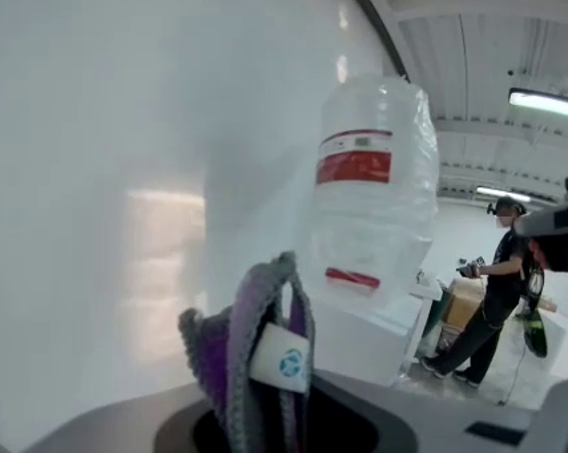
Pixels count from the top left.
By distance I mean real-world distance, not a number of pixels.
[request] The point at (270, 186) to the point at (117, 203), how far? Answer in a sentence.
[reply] Taking depth into account, the point at (270, 186) and the point at (117, 203) are 41.4 cm apart.
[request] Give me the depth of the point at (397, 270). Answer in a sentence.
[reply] The camera sees the point at (397, 270) at a depth of 33.8 cm.
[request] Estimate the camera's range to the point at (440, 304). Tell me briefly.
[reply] The point at (440, 304) is at a depth of 170.5 cm.
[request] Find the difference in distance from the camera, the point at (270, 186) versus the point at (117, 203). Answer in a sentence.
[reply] In this image, the point at (270, 186) is behind the point at (117, 203) by roughly 29.5 cm.
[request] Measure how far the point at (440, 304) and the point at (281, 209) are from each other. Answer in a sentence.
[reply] In the real scene, the point at (440, 304) and the point at (281, 209) are separated by 215.9 cm, point to point.
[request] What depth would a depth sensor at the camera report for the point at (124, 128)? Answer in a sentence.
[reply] Relative to the camera, the point at (124, 128) sits at a depth of 33.4 cm.
